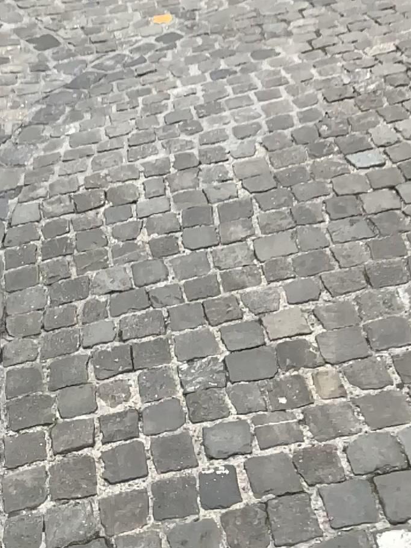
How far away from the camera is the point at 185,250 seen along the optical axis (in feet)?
8.28

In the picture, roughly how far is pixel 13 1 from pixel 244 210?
2164 mm

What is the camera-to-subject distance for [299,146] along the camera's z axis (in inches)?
112

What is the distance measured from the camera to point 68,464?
1.99 m

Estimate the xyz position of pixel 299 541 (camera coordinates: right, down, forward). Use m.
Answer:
(0.16, 0.47, 1.78)

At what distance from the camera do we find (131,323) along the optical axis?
7.63ft

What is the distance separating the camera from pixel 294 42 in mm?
3514

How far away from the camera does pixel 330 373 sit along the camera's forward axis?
6.86 feet

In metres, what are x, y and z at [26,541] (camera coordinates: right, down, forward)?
(-0.33, 0.50, 1.85)

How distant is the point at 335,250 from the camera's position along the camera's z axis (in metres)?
2.43

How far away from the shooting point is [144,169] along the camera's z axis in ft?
9.45

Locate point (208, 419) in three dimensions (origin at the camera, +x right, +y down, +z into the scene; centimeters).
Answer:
(1, 30, 204)

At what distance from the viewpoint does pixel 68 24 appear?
3.97m
